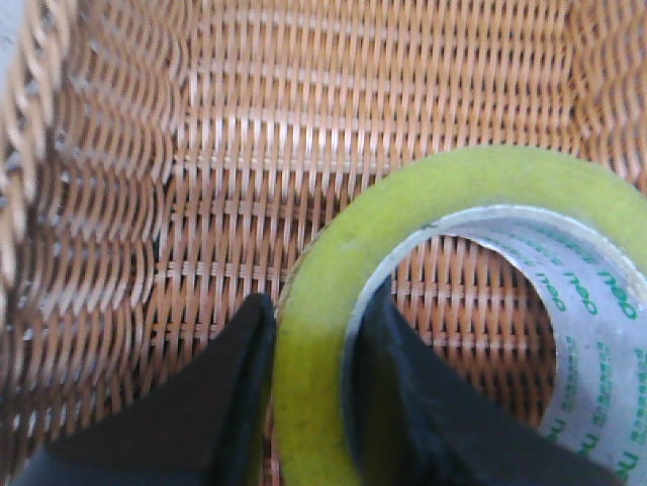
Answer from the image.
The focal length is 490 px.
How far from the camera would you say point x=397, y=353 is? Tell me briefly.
Point x=397, y=353 sits 90 millimeters from the camera.
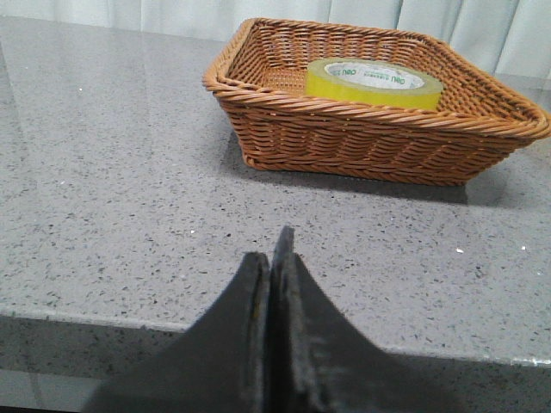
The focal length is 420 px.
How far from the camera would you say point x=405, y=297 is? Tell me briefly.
Point x=405, y=297 sits 213 millimeters from the camera.
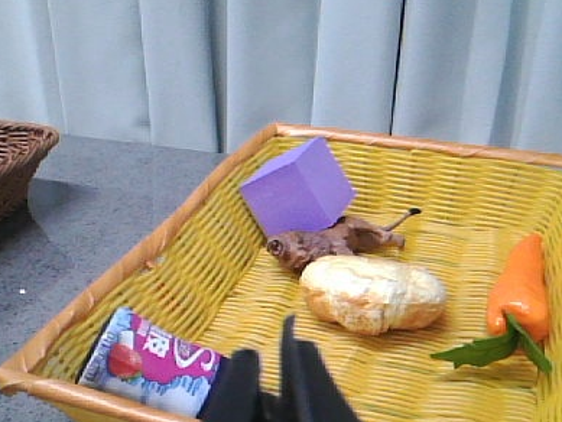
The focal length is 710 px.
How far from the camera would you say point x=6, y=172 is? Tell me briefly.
Point x=6, y=172 sits 582 millimeters from the camera.
